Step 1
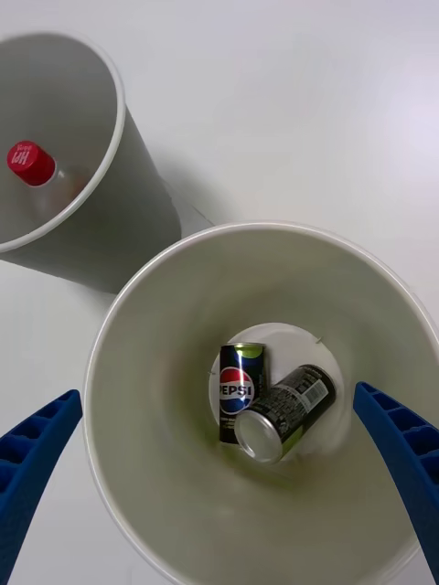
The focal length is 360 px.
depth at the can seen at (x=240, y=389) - 349 millimeters
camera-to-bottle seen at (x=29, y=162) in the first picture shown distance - 294 millimeters
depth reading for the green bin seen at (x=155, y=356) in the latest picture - 293 millimeters
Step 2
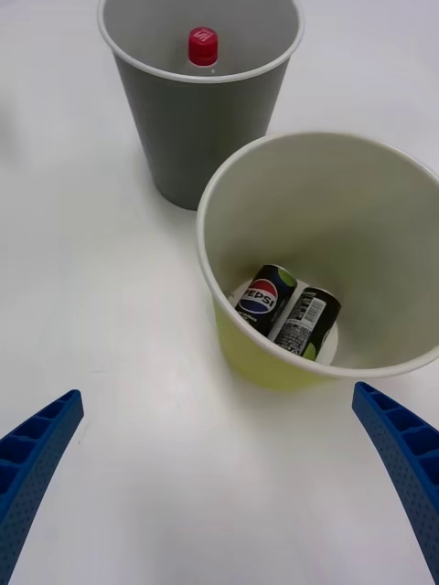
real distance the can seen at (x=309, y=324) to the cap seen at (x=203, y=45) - 310 millimeters
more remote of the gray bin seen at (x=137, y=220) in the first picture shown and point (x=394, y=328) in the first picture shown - The gray bin seen at (x=137, y=220) in the first picture shown
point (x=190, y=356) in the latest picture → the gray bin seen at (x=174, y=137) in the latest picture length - 254 millimeters
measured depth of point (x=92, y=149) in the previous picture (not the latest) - 379 millimeters
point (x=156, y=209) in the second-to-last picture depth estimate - 378 millimeters
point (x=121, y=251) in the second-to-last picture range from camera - 355 millimeters
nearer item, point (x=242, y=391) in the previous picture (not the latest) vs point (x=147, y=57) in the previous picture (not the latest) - Point (x=242, y=391) in the previous picture (not the latest)
